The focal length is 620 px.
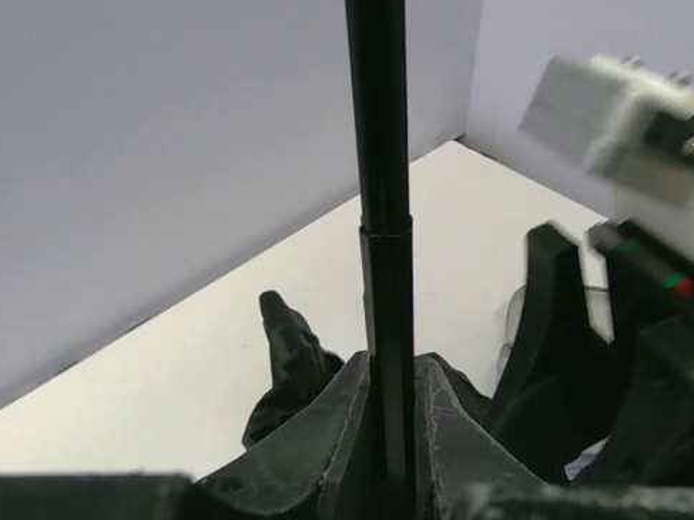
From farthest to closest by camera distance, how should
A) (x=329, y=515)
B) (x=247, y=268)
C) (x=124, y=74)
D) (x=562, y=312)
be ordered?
(x=247, y=268) → (x=124, y=74) → (x=562, y=312) → (x=329, y=515)

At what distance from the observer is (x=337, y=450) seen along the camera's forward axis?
0.283ft

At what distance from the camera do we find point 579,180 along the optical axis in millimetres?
795

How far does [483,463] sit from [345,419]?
27 millimetres

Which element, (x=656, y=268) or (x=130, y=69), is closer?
(x=656, y=268)

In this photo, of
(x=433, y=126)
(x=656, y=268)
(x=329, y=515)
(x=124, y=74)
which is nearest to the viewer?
(x=329, y=515)

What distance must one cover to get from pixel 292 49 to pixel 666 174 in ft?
1.69

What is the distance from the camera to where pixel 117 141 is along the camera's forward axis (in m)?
0.53

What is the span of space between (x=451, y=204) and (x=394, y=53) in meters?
0.70

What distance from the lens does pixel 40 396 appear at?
56.5 cm

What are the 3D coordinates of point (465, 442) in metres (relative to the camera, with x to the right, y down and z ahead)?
(0.017, 0.027, 0.088)

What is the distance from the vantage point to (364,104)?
0.257 ft

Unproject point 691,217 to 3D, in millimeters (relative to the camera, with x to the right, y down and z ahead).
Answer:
(90, -11, 152)

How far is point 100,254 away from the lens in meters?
0.57

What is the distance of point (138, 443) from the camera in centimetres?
52.8

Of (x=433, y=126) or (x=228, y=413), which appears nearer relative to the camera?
(x=228, y=413)

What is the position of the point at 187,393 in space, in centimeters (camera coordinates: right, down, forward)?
(-14.1, 12.1, 56.5)

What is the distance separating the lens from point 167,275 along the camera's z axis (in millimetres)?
640

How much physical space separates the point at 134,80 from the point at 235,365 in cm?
25.8

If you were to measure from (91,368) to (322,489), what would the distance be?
1.871ft

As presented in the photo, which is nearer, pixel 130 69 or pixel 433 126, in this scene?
pixel 130 69

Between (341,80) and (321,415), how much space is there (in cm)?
61.7

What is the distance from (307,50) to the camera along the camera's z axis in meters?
0.62
